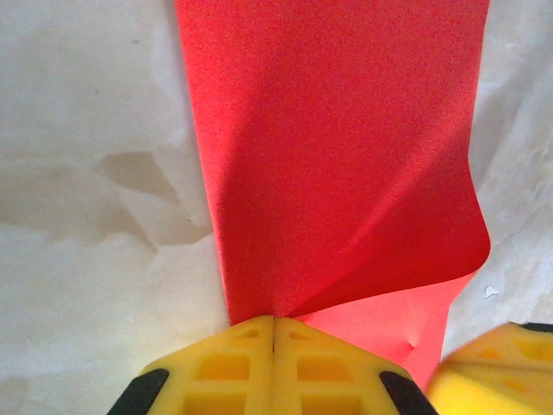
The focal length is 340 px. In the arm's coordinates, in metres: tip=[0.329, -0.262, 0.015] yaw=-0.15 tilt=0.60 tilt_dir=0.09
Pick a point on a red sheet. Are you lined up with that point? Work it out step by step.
Red sheet: pixel (333, 105)
Spot straight below the gripper: (271, 331)
Gap right in the picture ~ 0.017 m
Gap up in the picture ~ 0.060 m
Picture right, in the arm's axes = (cos(yaw), sin(yaw)) = (cos(-0.15), sin(-0.15)) = (0.989, -0.149)
Picture up, in the arm's axes = (-sin(yaw), cos(yaw)) = (0.149, 0.989)
Move = gap right * picture right + gap up * picture up = 0.017 * (0.989, -0.149) + 0.060 * (0.149, 0.989) = (0.026, 0.057) m
Target = tip + move = (0.329, -0.262) + (0.026, 0.057) = (0.355, -0.205) m
Length of the move = sqrt(0.026**2 + 0.057**2) = 0.063 m
Lined up (within 0.02 m)? 0.063 >= 0.02, so no
